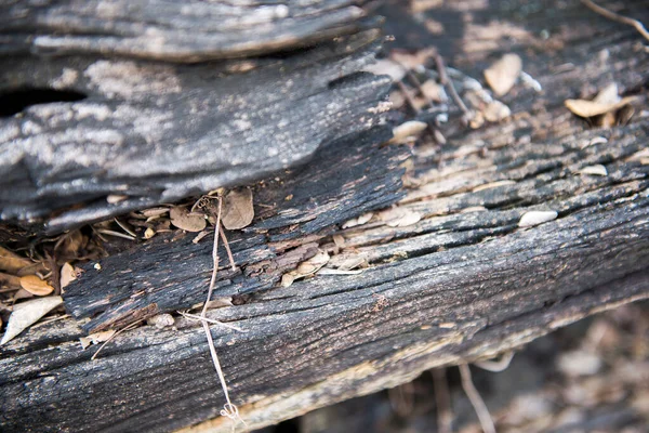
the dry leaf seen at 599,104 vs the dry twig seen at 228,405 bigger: the dry twig
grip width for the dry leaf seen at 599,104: 20 mm
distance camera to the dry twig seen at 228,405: 363 mm
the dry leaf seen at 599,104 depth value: 394 mm
